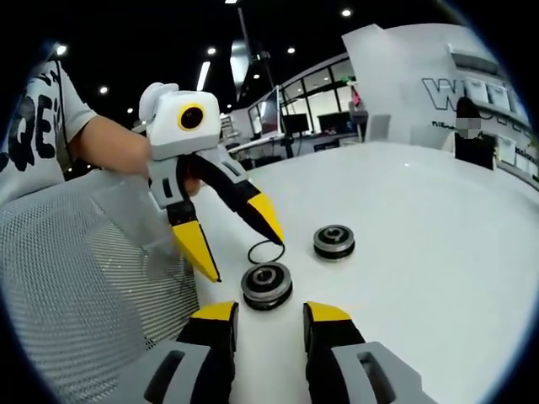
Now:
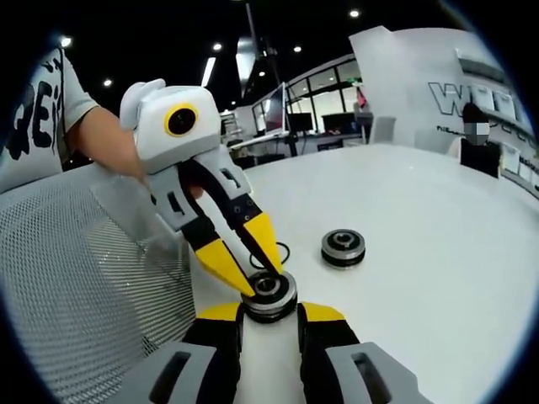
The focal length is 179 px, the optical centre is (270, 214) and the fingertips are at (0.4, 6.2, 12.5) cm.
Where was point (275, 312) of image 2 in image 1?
[271, 300]
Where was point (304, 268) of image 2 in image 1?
[298, 262]
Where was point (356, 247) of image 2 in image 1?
[346, 240]
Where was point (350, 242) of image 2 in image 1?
[340, 236]
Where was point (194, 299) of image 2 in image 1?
[199, 302]
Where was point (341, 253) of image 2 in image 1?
[332, 246]
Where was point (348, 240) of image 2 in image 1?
[337, 234]
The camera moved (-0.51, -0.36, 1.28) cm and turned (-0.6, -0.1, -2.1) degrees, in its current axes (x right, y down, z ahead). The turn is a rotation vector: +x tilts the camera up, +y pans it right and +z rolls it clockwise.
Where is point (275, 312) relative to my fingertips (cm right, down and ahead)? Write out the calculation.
Same point in image 1: (271, 300)
Lens distortion: too large to triangulate
Depth ≈ 10.8 cm
Right of the camera ≈ 0.3 cm
Down from the camera ≈ 6.6 cm
Offset = (right, down, depth) − fingertips = (0.3, 6.6, 10.8) − (0.4, 6.2, 12.5) = (-0.1, 0.4, -1.7) cm
Between the fingers? yes
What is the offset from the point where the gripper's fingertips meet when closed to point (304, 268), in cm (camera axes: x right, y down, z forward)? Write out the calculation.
Same point in image 1: (298, 262)
Lens distortion: small
Without the rotation = (298, 262) rotated by (0.6, 0.1, 2.1) degrees = (297, 261)
Disparity in x = 297 − 304 = -7 px, too small to triangulate
Depth ≈ 16.0 cm
Right of the camera ≈ 3.1 cm
Down from the camera ≈ 5.1 cm
Offset = (right, down, depth) − fingertips = (3.1, 5.1, 16.0) − (0.4, 6.2, 12.5) = (2.7, -1.1, 3.5) cm
Between the fingers? no
